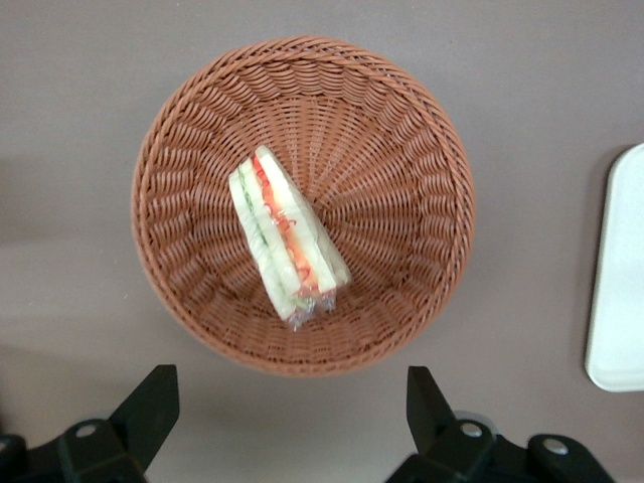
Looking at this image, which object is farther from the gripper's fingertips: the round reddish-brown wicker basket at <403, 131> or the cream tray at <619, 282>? The cream tray
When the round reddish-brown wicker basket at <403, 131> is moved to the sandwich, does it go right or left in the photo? Left
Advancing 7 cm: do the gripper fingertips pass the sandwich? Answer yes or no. No
